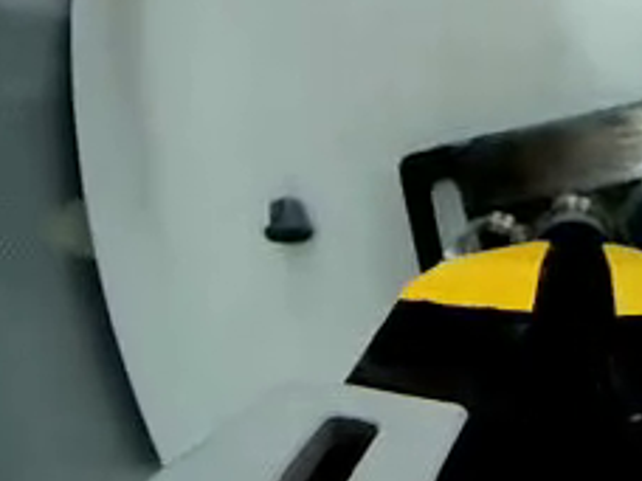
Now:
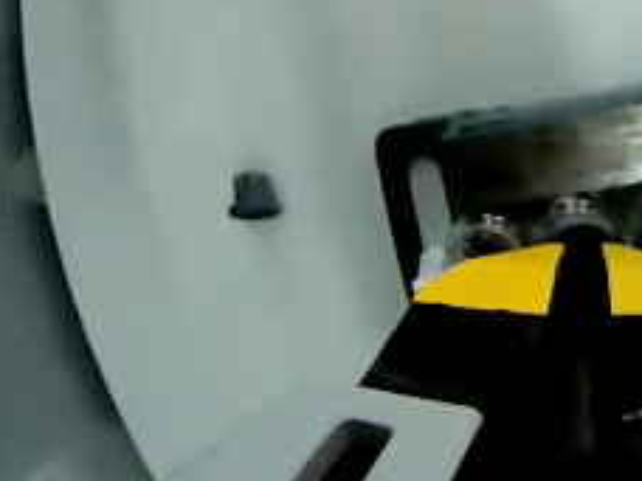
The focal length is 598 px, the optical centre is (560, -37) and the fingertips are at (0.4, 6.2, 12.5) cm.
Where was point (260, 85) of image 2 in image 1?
[292, 117]
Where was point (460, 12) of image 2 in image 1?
[472, 45]
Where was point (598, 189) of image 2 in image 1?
[595, 187]
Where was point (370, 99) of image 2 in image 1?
[390, 127]
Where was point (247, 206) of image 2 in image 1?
[282, 228]
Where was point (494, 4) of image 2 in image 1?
[503, 36]
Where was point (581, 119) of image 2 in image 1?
[578, 123]
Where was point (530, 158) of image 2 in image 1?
[533, 160]
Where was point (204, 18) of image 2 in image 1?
[240, 57]
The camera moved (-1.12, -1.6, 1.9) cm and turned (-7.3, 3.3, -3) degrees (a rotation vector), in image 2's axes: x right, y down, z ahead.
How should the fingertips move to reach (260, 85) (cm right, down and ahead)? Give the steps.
Same point in image 1: (292, 117)
Lens distortion: significant, but it mostly cancels in the depth
With the camera's turn undone = (292, 117) rotated by (7.3, -3.3, 3) degrees = (250, 26)
Shift in y = 26 - 85 = -59 px
Pixels from centre = 26 - (-37) = 63 px
Depth = (focal length · move down - pixels from centre · move ahead) / shift = (598 · (-1.6) - 63 · 1.9) / (-59) = (-956.8 - 119.7) / (-59) = -1076.5 / (-59) = 18.2 cm
Right of the camera ≈ -10.2 cm
Down from the camera ≈ 4.2 cm
From the fingertips = (right, down, depth) - fingertips = (-10.2, 4.2, 18.2) - (0.4, 6.2, 12.5) = (-10.6, -2.0, 5.7) cm
Between the fingers? no
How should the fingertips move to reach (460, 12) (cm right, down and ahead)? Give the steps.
Same point in image 1: (472, 45)
Lens distortion: small
With the camera's turn undone = (472, 45) rotated by (7.3, -3.3, 3) degrees = (435, -37)
Shift in y = -37 - 12 = -49 px
Pixels from centre = -37 - (-37) = 0 px
Depth = (focal length · move down - pixels from centre · move ahead) / shift = (598 · (-1.6) - 0 · 1.9) / (-49) = (-956.8 - 0) / (-49) = -956.8 / (-49) = 19.5 cm
Right of the camera = (x - centre x) · depth / focal length = (460 - 560) · 19.5 / 598 = -3.3 cm
Down from the camera = (y - centre y) · depth / focal length = (12 - (-37)) · 19.5 / 598 = 1.6 cm
From the fingertips = (right, down, depth) - fingertips = (-3.3, 1.6, 19.5) - (0.4, 6.2, 12.5) = (-3.7, -4.6, 7.0) cm
Between the fingers? no
